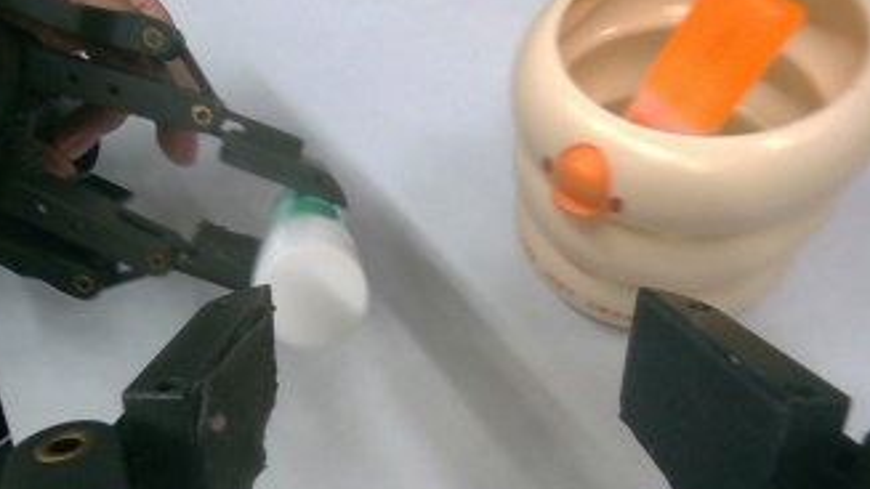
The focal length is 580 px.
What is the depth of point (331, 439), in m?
0.227
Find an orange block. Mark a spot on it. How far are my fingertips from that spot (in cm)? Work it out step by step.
Where the fingertips would meet: at (438, 331), depth ~ 11.2 cm
Orange block: at (732, 35), depth ~ 15.1 cm
Forward = object depth - fingertip depth = 15.1 - 11.2 = 3.9 cm
Right of the fingertips ~ 8.0 cm
Down from the fingertips ~ -7.5 cm
Straight-line distance = sqrt(forward**2 + right**2 + down**2) = sqrt(3.9**2 + 8.0**2 + (-7.5)**2) = 11.6 cm
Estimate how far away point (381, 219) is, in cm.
27.2
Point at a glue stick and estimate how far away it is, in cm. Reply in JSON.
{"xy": [309, 267], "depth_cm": 16.4}
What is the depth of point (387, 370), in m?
0.236
